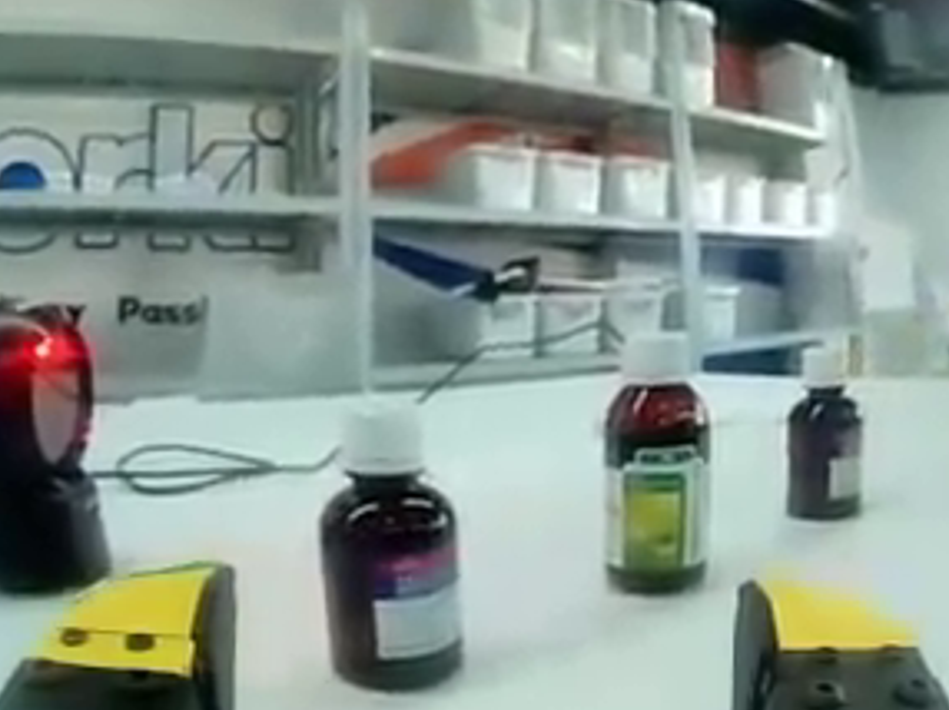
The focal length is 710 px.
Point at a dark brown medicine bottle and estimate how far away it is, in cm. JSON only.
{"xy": [393, 608], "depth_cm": 21.0}
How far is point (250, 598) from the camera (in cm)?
29.6
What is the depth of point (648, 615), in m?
0.264
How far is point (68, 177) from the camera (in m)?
1.454
